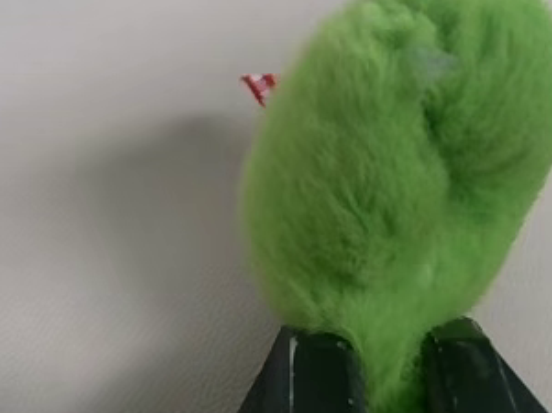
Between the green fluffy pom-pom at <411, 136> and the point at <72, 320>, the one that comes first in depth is the green fluffy pom-pom at <411, 136>.
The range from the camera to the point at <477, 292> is 8.7 centimeters.
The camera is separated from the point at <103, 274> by 11.3 centimeters.
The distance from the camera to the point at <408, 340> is 8.0 centimeters.
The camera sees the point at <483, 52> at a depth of 7.7 centimeters.
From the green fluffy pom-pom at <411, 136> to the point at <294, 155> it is 1.3 centimeters.
